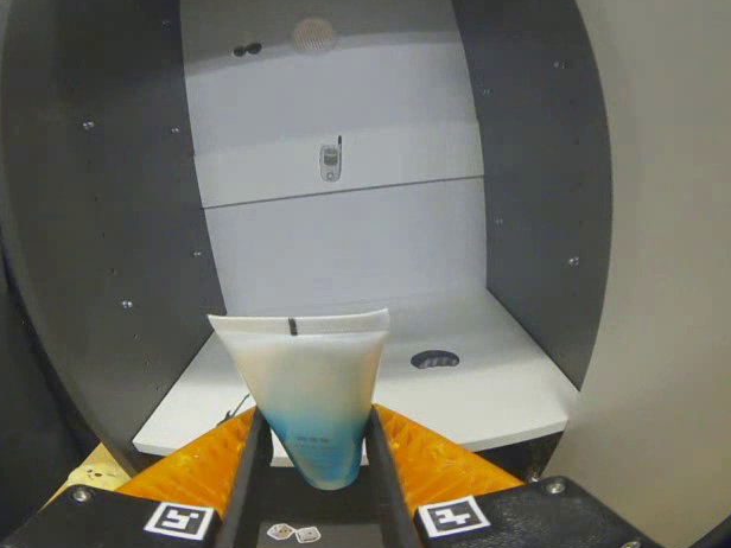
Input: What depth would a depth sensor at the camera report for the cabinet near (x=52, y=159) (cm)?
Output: 17.8 cm.
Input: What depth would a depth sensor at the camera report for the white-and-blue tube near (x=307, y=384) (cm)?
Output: 10.5 cm.
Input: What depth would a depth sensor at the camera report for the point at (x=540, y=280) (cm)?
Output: 32.9 cm.
